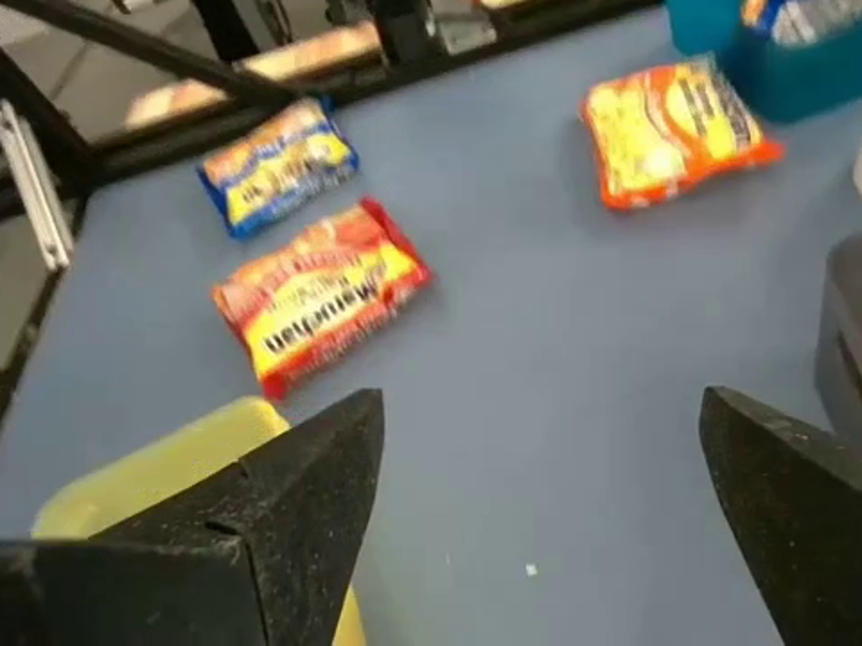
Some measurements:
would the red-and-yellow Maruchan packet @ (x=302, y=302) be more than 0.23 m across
Nope.

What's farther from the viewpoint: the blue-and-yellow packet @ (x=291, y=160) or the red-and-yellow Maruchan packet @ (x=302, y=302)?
The blue-and-yellow packet.

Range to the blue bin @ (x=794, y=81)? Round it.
Close to 41 cm.

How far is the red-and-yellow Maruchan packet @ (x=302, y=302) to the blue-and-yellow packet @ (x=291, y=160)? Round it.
Approximately 19 cm.

